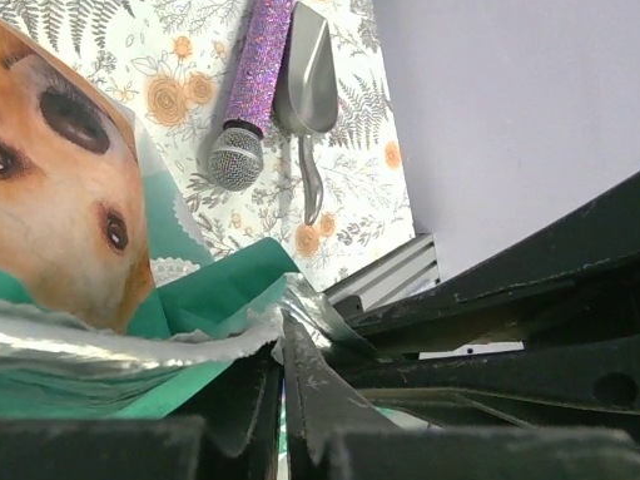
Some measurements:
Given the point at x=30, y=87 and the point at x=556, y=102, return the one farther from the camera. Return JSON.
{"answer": "point at x=556, y=102"}
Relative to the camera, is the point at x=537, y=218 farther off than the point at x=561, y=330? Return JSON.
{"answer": true}
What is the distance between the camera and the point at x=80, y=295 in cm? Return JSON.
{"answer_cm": 13.0}
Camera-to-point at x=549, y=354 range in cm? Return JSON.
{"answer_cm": 12.7}
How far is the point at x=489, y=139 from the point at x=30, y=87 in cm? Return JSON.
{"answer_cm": 67.2}
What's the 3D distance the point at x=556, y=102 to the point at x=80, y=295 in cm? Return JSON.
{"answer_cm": 67.1}
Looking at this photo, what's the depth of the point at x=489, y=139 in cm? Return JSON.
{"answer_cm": 73.7}
